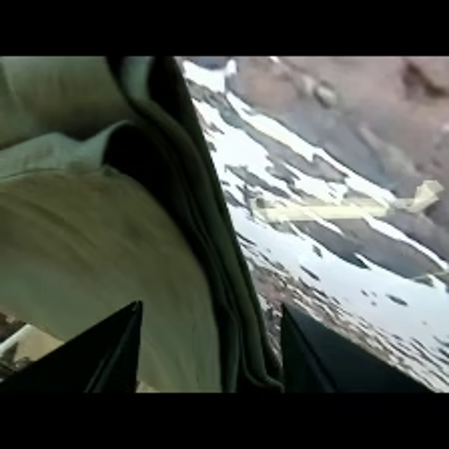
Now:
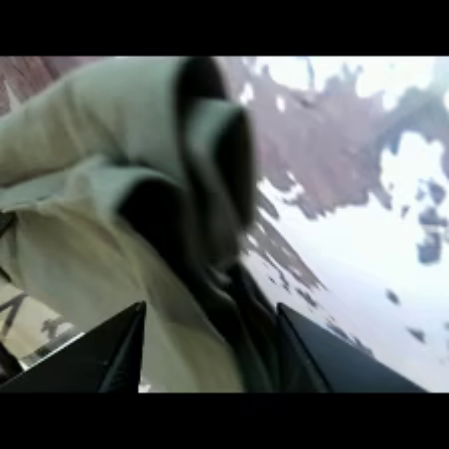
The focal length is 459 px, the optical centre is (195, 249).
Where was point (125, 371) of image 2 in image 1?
on the gripper
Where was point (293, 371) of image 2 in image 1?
on the gripper
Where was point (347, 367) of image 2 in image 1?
on the gripper
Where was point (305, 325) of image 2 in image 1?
on the gripper
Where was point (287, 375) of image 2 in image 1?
on the gripper
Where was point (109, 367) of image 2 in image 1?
on the gripper
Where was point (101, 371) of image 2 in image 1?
on the gripper
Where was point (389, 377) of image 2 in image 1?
on the gripper
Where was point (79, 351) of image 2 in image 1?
on the gripper
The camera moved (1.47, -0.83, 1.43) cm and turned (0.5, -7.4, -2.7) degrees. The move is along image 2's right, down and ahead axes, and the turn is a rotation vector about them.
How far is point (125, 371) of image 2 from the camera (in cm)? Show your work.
Same point in image 1: it moves with the camera, so can't triangulate
Depth ≈ 13.7 cm
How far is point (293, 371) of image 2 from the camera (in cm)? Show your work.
Same point in image 1: it moves with the camera, so can't triangulate
Depth ≈ 14.3 cm
